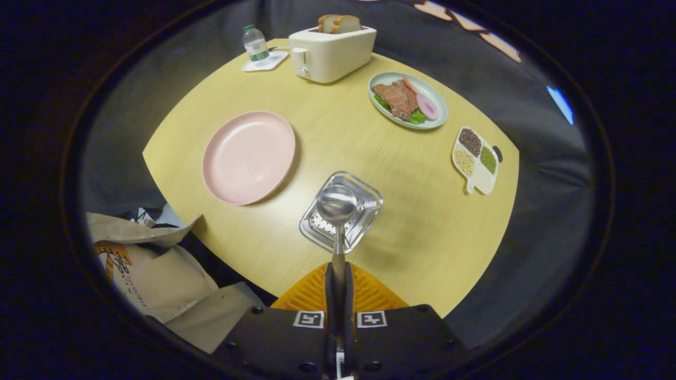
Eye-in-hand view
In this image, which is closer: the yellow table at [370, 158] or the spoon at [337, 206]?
spoon

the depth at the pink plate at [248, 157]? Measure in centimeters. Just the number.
31.2

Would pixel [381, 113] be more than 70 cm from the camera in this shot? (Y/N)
N.

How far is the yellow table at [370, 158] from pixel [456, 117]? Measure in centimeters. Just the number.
30.3

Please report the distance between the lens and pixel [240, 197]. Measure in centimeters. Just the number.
29.4

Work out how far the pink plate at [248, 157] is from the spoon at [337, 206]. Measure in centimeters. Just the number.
24.7

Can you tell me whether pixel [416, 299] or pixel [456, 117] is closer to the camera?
pixel [416, 299]

